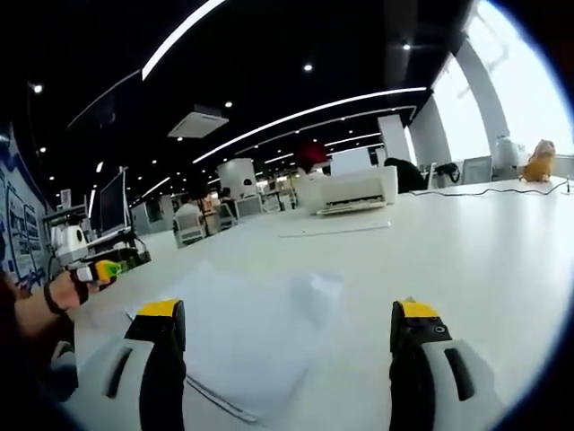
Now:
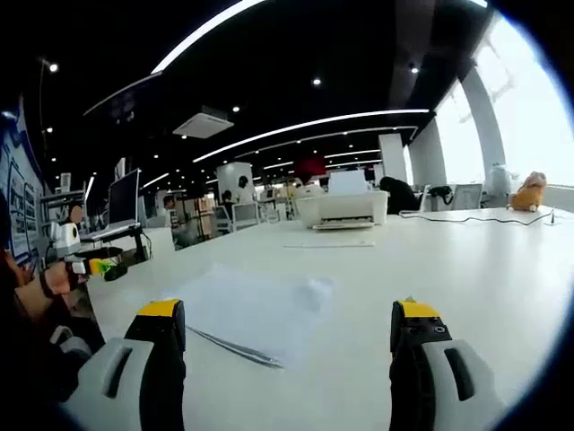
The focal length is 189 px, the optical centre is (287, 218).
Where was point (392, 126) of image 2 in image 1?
[390, 107]
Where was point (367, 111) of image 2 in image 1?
[363, 94]
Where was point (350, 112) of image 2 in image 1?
[346, 96]
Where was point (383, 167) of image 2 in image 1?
[385, 150]
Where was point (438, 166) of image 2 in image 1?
[441, 144]
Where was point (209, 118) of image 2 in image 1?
[203, 117]
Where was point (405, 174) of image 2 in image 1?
[409, 155]
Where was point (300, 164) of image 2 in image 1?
[300, 154]
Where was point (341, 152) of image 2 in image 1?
[341, 138]
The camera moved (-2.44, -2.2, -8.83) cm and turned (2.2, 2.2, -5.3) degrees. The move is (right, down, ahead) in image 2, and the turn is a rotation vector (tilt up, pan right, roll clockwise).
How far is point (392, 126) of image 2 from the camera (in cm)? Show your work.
In image 1: (390, 107)
Lens distortion: too large to triangulate
Estimated depth ≈ 420.8 cm
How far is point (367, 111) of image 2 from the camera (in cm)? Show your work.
In image 1: (363, 94)
Lens distortion: too large to triangulate
Estimated depth ≈ 339.4 cm
